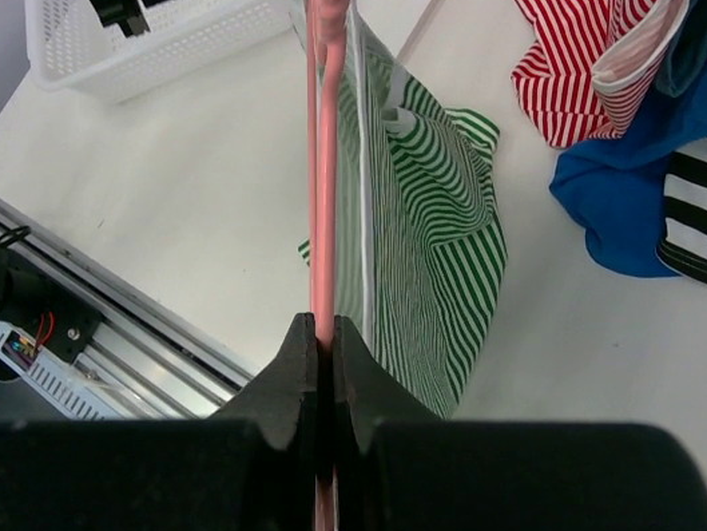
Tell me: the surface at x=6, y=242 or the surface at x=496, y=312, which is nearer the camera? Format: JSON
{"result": "surface at x=496, y=312"}
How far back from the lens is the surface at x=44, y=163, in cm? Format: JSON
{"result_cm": 70.1}
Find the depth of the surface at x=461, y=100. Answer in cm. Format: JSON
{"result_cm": 56.9}
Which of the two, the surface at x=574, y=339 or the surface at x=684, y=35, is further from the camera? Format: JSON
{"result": "surface at x=574, y=339"}
